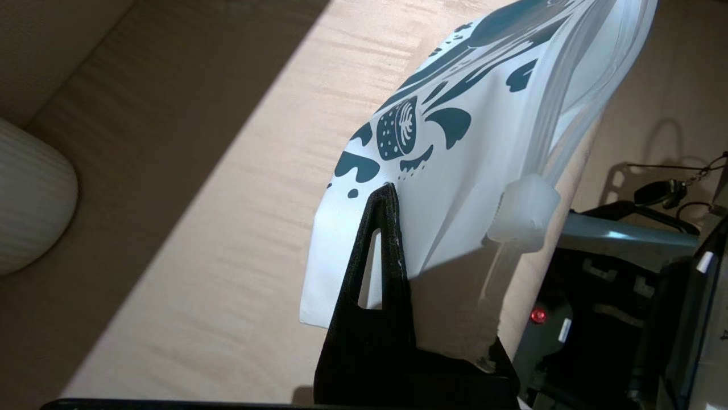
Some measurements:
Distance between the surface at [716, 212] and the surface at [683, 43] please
~114.9 centimeters

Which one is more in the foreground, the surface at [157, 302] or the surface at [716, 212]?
the surface at [157, 302]

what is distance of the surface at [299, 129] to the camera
~24.2 centimeters

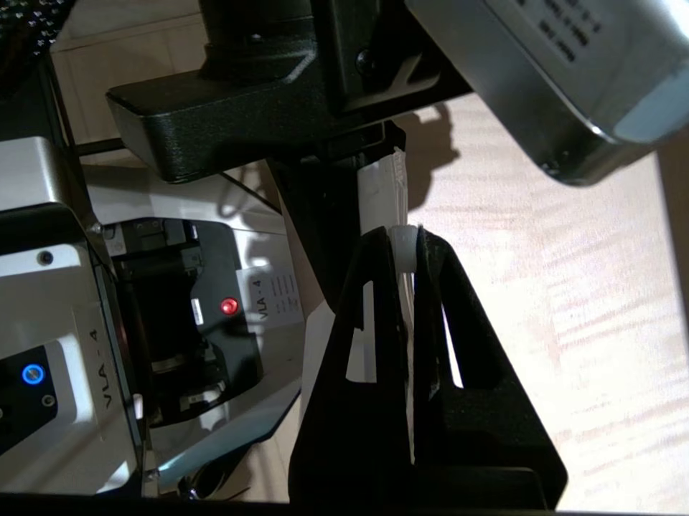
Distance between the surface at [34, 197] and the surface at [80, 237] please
~4.5 centimeters

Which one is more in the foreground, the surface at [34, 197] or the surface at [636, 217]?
the surface at [636, 217]

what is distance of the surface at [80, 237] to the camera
~38.7 centimeters

